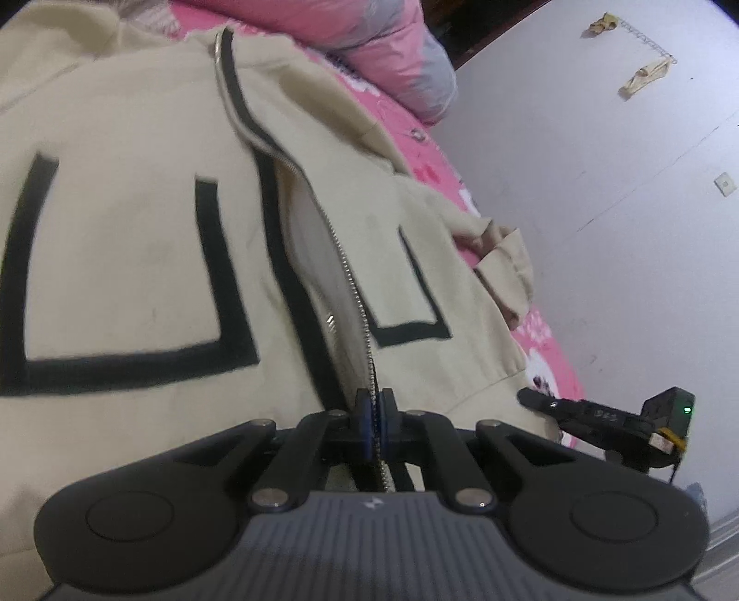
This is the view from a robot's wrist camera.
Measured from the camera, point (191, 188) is 17.8 cm away.
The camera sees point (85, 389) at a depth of 9.5 cm.
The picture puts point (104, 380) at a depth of 10.3 cm.
